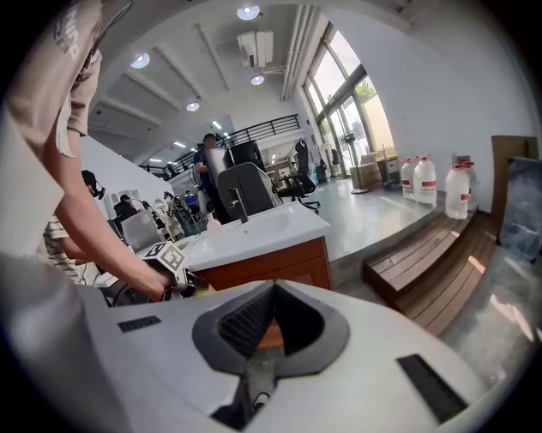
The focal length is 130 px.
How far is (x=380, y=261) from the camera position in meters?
0.73

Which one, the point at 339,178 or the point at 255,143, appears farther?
the point at 339,178

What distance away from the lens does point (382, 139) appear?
6.678 feet

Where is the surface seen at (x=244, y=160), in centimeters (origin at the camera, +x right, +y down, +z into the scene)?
(-33.2, -70.1, 155.4)

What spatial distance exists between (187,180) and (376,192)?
7.30m

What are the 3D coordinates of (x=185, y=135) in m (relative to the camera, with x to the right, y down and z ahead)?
(-4.409, -4.127, 5.427)

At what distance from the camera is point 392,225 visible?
0.88 meters

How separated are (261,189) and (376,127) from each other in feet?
10.54

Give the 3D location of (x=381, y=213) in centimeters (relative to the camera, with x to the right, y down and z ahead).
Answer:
(121.7, -4.1, 117.1)

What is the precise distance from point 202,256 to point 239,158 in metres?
1.45

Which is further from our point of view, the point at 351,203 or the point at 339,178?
the point at 339,178

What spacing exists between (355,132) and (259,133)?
4.38 meters

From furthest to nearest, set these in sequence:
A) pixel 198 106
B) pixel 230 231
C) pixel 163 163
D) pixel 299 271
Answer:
pixel 163 163, pixel 198 106, pixel 230 231, pixel 299 271

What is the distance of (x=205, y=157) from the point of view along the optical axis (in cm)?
119.5

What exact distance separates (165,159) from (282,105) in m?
6.83

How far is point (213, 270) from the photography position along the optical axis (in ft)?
1.23

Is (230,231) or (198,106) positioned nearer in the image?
(230,231)

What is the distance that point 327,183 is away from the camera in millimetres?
4485

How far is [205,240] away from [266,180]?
0.65 meters

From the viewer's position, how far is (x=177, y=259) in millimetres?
276

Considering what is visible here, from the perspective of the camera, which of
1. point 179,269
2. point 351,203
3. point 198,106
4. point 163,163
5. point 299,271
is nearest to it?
point 179,269

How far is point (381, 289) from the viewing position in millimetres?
625

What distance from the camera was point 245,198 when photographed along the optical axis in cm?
102.2
